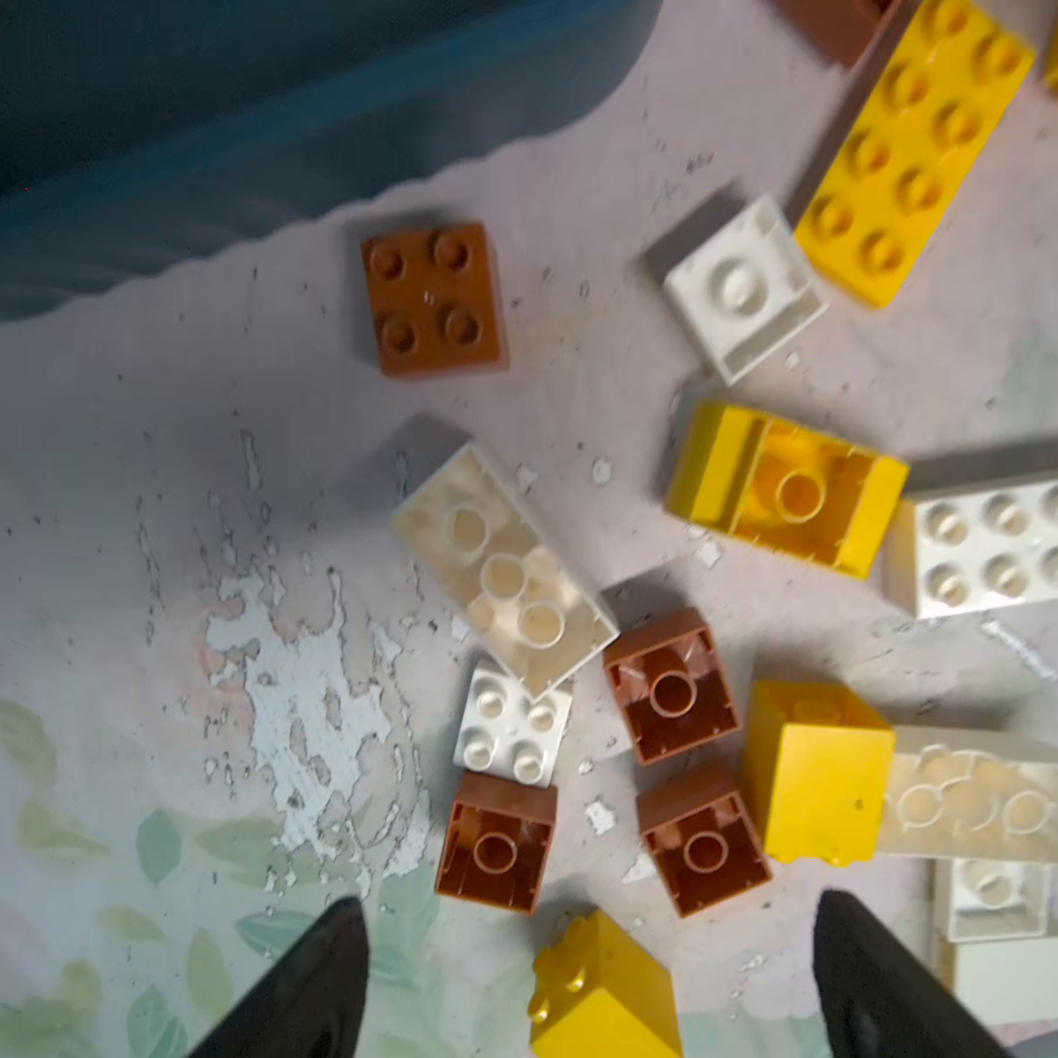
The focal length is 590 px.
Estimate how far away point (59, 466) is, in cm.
17.5
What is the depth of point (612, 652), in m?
0.171
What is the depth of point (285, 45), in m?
0.152
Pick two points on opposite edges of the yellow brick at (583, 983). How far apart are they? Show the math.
Physical size ≈ 4.8 cm
Opposite edges: (535, 983), (672, 983)
Size in the image = 672 - 535 = 137 px
